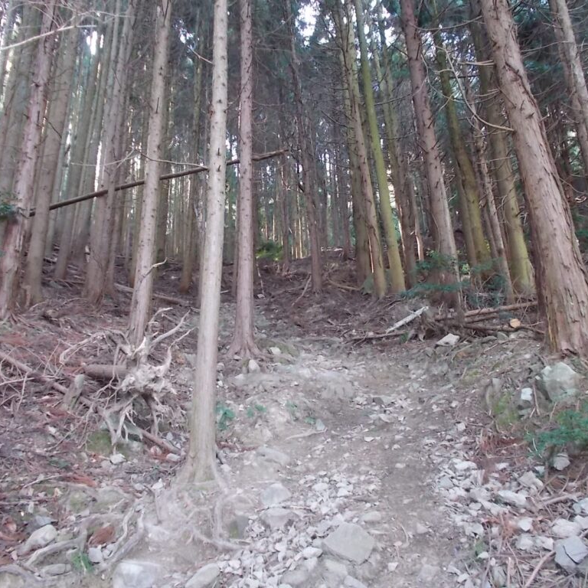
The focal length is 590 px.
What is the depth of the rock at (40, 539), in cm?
272.0
